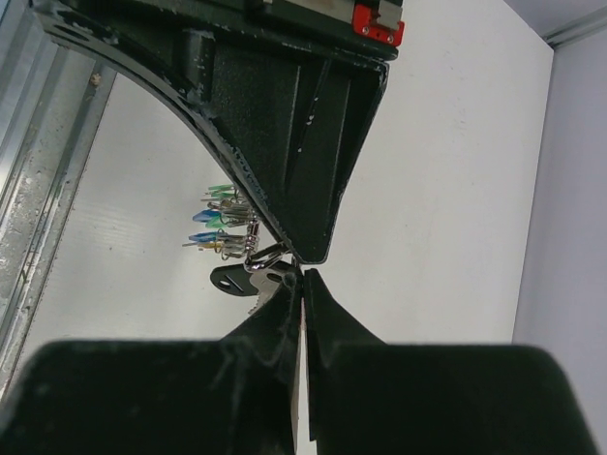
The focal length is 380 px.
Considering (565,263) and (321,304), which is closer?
(321,304)

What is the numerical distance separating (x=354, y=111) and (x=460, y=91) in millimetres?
555

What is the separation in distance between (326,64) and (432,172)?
0.486 meters

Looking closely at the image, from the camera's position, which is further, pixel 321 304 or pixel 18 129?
pixel 18 129

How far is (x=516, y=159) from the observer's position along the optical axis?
67.7cm

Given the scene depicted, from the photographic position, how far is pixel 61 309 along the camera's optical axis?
332 millimetres

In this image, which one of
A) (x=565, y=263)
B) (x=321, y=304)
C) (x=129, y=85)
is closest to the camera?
(x=321, y=304)

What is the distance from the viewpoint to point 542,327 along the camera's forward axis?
641mm

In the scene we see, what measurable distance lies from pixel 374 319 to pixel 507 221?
0.336m

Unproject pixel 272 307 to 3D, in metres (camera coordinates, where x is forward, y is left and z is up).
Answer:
(0.100, 0.008, -0.021)

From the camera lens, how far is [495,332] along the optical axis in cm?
63.2

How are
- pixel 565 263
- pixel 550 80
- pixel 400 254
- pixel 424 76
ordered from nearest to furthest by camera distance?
pixel 400 254
pixel 424 76
pixel 565 263
pixel 550 80

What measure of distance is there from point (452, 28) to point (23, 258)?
0.654 meters

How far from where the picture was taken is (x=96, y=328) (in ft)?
1.130

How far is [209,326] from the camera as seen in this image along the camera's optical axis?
39.5 centimetres

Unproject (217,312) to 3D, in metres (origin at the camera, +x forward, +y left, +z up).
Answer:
(0.399, 0.091, -0.090)

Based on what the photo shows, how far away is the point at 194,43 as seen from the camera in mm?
103

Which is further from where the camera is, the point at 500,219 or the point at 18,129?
the point at 500,219

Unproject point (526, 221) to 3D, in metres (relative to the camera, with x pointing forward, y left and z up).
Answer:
(0.687, -0.411, 0.012)

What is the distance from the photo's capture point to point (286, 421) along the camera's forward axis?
61mm

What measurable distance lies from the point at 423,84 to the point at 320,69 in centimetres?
50.3

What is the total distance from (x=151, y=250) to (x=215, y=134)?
0.284 metres

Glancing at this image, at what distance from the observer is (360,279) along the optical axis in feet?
1.622
